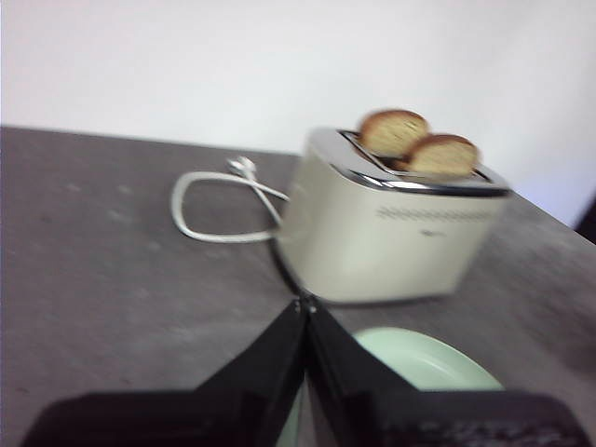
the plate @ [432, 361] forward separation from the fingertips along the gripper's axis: 10 inches.
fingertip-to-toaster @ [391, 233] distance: 13 inches.
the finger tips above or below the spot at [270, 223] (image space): Below.
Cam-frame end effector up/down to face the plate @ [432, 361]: Down.
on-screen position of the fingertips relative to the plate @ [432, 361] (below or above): Above.
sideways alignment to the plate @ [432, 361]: Right 5 inches.
